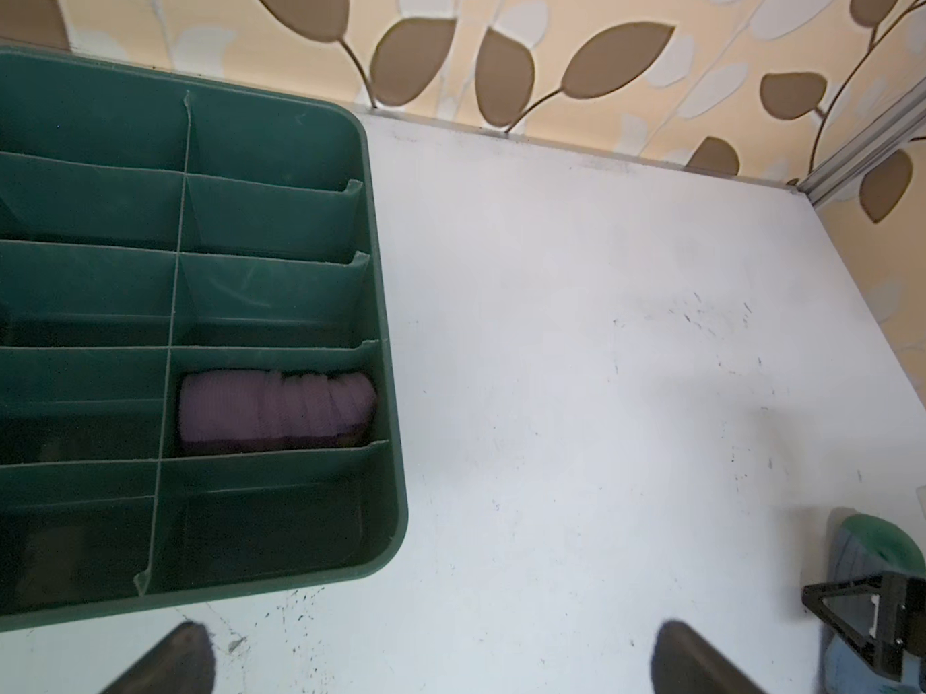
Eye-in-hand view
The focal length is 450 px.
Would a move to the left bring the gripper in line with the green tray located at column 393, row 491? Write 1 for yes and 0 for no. 1
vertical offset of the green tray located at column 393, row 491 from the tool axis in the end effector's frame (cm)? down by 6.3
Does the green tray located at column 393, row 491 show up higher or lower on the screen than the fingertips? higher
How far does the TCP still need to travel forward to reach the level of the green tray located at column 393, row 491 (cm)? 12.9
